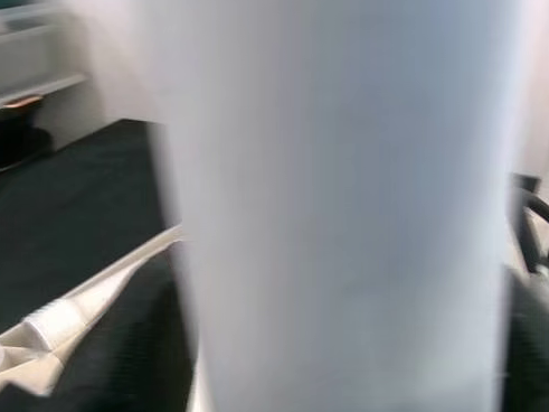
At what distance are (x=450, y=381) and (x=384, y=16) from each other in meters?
0.054

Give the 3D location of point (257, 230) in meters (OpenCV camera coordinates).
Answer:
(-0.003, 0.004, 0.066)

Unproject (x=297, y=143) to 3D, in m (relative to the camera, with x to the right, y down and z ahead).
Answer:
(0.003, -0.008, 0.060)

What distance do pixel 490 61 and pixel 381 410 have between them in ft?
0.180

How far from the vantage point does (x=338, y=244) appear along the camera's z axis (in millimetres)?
64

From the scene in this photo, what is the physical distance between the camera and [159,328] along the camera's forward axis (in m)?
0.076

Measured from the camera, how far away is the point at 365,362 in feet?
0.225

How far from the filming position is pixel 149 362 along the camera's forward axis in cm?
7.2

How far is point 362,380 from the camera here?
6.9 centimetres

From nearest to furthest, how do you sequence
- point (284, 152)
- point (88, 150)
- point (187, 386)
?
point (284, 152)
point (187, 386)
point (88, 150)

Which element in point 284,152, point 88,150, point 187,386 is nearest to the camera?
point 284,152

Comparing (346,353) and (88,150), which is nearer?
(346,353)

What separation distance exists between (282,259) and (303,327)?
0.011 metres

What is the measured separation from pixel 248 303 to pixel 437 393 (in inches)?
1.27

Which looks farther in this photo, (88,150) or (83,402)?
(88,150)

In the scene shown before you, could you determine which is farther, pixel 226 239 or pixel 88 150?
pixel 88 150

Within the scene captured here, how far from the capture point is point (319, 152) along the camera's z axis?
60 mm

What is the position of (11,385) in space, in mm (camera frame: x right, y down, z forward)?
(-41, 28, 71)

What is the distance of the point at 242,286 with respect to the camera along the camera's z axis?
70mm

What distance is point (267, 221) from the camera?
6.5 centimetres

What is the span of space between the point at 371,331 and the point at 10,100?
84.6 centimetres

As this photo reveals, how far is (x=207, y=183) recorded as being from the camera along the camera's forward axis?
2.69 inches
